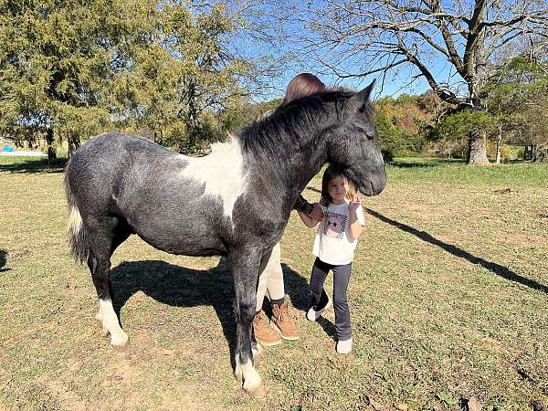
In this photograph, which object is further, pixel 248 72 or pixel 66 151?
pixel 66 151

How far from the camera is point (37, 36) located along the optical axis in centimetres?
1492

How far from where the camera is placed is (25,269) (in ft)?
15.5

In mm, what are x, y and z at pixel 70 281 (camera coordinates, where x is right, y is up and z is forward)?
(-2486, -933, 4375)

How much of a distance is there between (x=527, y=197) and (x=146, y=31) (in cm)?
1769

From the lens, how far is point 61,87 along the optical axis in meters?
15.7

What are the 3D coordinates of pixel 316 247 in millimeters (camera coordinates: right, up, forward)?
(382, -382, 3215)

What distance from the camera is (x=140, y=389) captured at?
255 centimetres

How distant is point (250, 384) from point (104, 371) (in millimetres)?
1157

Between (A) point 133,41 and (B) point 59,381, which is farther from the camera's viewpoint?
(A) point 133,41

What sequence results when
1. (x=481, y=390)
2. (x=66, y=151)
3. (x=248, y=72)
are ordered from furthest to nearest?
(x=66, y=151)
(x=248, y=72)
(x=481, y=390)

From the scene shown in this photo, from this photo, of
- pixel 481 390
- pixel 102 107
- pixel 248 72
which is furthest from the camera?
pixel 248 72

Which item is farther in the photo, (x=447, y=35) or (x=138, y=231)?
(x=447, y=35)

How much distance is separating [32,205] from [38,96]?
8.02 metres

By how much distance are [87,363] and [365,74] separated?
1805cm

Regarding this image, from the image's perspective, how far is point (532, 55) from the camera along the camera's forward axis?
545 inches

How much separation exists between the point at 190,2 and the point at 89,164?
21.5 m

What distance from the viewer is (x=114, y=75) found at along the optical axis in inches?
659

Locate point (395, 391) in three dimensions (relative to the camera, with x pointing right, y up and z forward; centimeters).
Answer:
(85, -130, 251)

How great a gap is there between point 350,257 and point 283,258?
2.35 m

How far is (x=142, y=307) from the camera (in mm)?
3750

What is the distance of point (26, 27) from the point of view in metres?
14.9

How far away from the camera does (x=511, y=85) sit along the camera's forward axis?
55.7 ft
